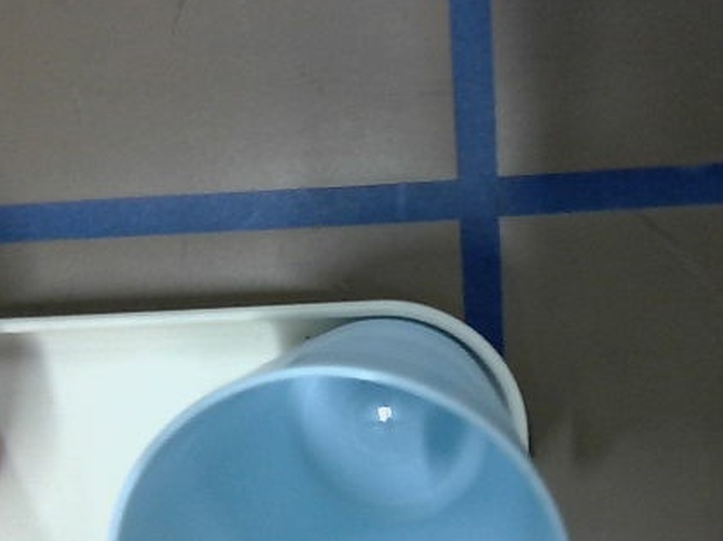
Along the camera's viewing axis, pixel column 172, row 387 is 0.216 metres out.
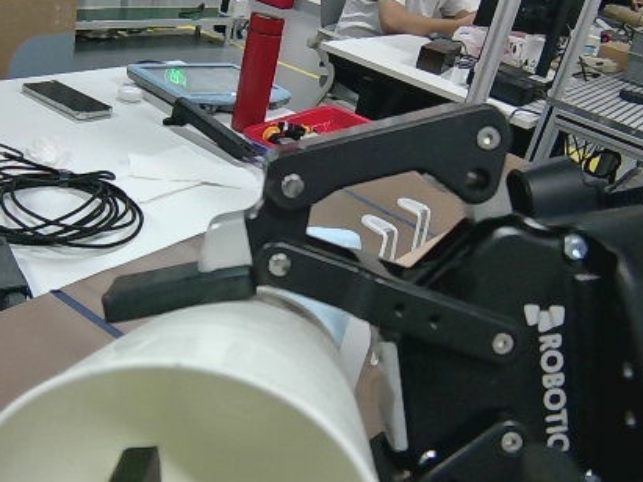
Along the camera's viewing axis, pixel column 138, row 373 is 0.154 metres out.
